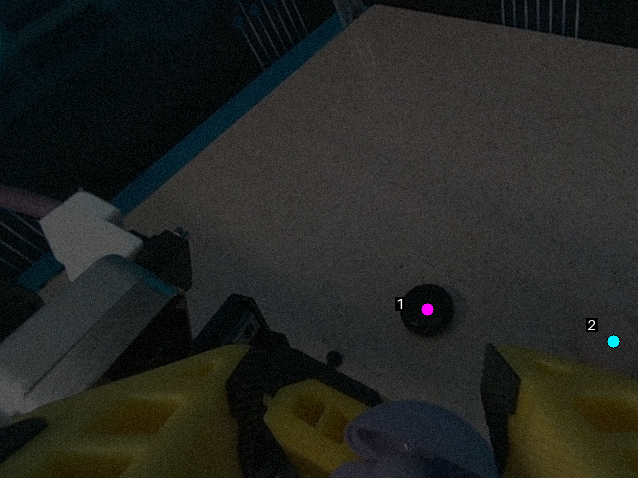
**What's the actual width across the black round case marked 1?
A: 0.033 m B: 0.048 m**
B

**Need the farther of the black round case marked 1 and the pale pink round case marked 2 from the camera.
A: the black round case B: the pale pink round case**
A

